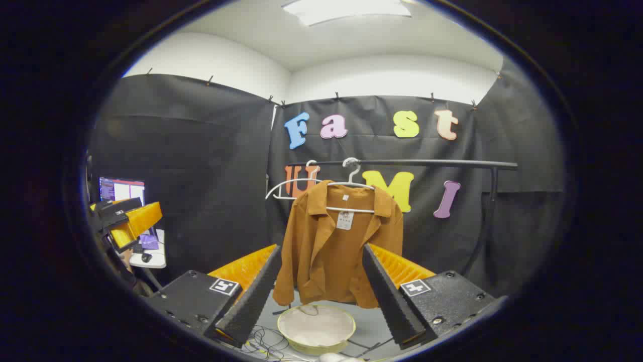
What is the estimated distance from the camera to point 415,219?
92.1 centimetres

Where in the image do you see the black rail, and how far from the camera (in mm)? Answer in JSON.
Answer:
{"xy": [402, 162], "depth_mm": 388}

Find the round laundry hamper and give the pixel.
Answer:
[316, 328]

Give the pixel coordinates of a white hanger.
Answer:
(351, 184)

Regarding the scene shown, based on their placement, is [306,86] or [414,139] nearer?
[414,139]

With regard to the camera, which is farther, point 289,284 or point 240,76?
point 240,76

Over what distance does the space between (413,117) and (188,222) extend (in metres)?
1.934

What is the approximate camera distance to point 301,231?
0.526 m

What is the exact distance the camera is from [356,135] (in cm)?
112.5

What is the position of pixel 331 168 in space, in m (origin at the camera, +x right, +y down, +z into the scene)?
(0.061, -0.134, 1.153)

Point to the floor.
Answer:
[371, 327]

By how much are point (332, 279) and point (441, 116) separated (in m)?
1.379

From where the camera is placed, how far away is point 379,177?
1018 millimetres

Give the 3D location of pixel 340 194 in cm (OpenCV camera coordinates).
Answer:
(6.1, 3.9, 55.6)

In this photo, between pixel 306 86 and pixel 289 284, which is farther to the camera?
pixel 306 86

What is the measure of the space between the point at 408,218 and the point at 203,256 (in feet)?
5.203

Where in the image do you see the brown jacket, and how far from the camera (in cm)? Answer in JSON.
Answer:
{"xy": [336, 246], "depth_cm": 53.7}

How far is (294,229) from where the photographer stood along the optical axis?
530mm

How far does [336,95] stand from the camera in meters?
1.206

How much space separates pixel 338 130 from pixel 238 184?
90.2 cm

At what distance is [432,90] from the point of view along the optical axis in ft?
3.455

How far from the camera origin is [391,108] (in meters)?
1.042
